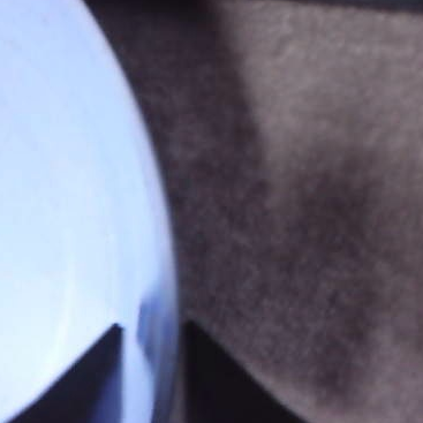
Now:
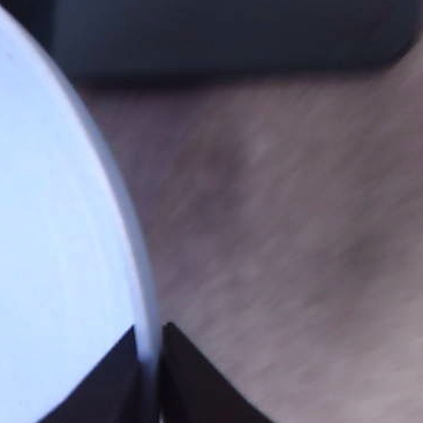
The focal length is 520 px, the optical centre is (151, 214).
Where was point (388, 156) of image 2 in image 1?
out of view
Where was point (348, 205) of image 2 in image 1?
[338, 296]
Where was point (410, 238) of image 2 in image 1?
out of view
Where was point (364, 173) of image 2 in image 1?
[378, 242]
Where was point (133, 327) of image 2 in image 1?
on the gripper
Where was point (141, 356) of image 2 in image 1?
on the gripper
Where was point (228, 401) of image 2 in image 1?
on the gripper
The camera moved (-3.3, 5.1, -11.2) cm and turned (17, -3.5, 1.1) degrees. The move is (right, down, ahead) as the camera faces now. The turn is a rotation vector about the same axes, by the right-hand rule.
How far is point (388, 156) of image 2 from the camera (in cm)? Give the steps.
Same point in image 1: out of view, so can't triangulate
Depth by eye ≈ 20.4 cm
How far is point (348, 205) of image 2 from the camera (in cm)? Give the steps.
Same point in image 1: (338, 296)
Lens distortion: small
With the camera's turn undone = (338, 296) rotated by (-17, 3.5, -1.1) degrees = (399, 467)
Disparity in y = 467 − 205 = 262 px
Pixels from centre = 467 − 214 = 253 px
Depth = (focal length × move down − pixels from centre × move ahead) / disparity = (520 × 5.1 − 253 × (-11.2)) / 262 = (2652 − (-2833.6)) / 262 = 5485.6 / 262 = 20.9 cm
